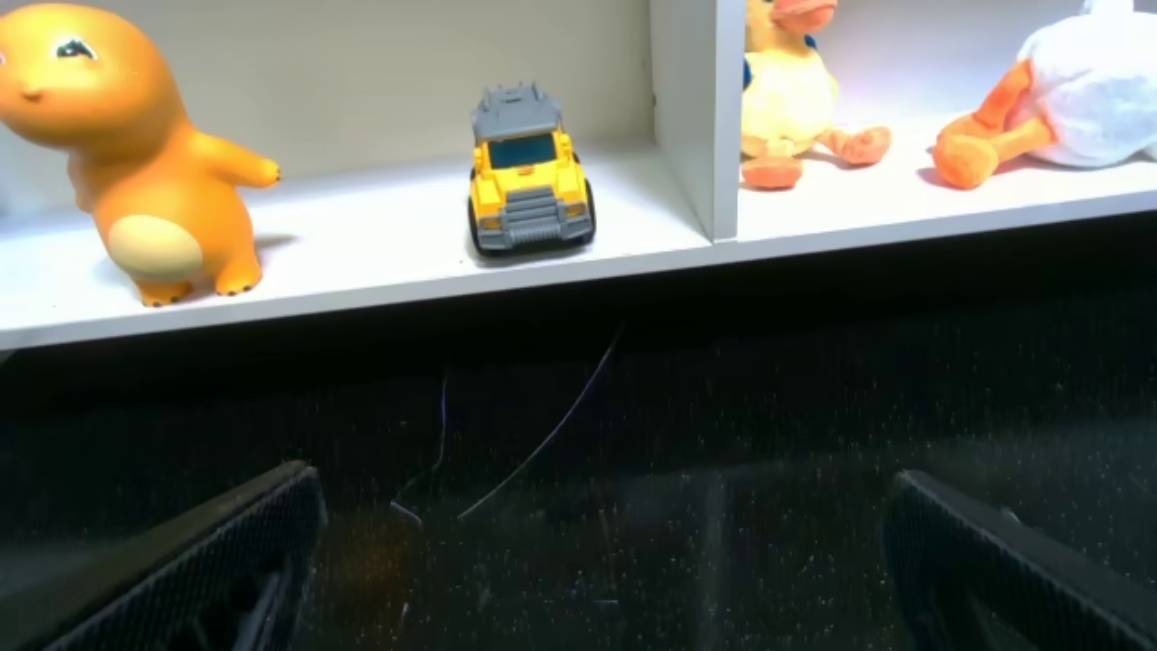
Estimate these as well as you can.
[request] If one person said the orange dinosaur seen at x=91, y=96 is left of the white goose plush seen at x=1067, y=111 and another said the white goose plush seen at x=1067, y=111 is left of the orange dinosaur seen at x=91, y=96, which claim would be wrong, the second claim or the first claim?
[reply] The second claim.
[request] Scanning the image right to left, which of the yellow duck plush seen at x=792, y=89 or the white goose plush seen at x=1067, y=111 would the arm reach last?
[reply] The yellow duck plush.
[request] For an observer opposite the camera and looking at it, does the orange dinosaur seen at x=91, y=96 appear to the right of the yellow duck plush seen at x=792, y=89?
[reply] Yes.
